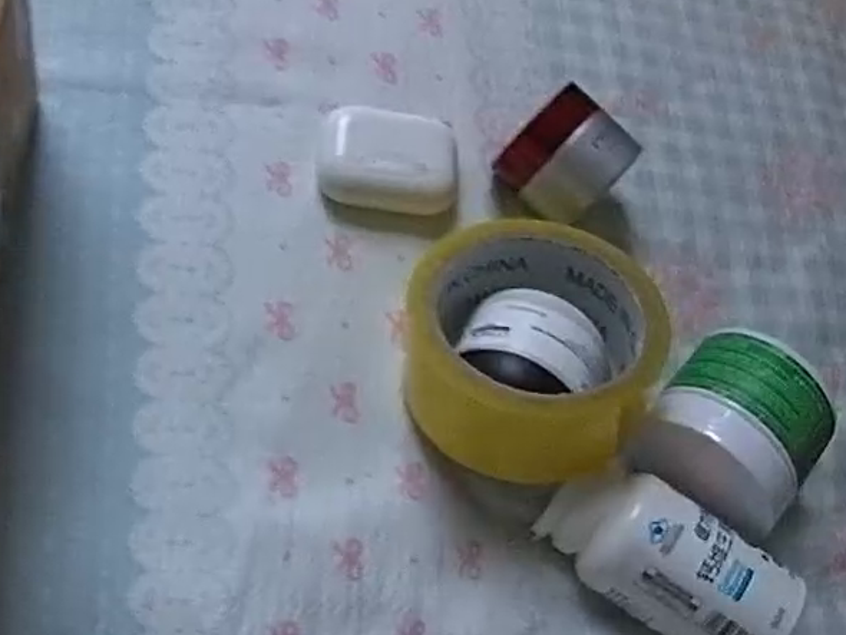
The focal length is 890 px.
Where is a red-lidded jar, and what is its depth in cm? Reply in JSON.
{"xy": [567, 154], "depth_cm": 33.7}
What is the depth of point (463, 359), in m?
0.32
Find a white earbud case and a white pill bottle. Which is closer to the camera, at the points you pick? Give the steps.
White earbud case: at (387, 158), depth ≈ 34.5 cm
White pill bottle: at (686, 581), depth ≈ 30.9 cm
Compare the depths: 30.9 < 34.5
Closer to the camera: white pill bottle
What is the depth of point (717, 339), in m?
0.34
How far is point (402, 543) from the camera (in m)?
0.33
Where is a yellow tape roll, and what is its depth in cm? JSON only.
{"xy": [528, 409], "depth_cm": 29.2}
